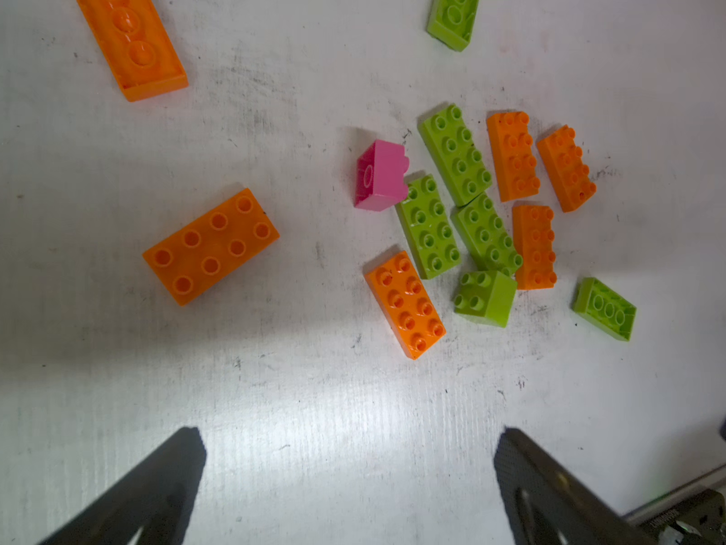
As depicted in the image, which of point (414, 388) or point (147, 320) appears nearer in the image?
point (147, 320)

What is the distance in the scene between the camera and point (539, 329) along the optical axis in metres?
0.261

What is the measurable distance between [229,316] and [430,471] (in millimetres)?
171

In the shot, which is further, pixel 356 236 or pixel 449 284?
pixel 449 284

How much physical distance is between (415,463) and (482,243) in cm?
15.3

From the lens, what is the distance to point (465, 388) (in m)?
0.231

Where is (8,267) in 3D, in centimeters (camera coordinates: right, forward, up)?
(-16.7, 13.5, 0.2)

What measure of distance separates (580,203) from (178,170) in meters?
0.306

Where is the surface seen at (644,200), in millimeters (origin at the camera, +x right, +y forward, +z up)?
(283, 320, 68)

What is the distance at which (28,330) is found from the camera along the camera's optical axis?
0.138 metres

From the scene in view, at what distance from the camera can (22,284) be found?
137 mm

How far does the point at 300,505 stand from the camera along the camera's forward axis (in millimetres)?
183

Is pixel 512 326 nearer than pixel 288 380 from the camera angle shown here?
No

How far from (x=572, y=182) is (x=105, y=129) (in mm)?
326

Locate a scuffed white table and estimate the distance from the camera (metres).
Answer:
(57, 378), 0.141 metres

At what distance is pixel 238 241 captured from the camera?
16.5 centimetres

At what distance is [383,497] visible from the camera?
203 millimetres

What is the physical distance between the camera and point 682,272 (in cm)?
34.2
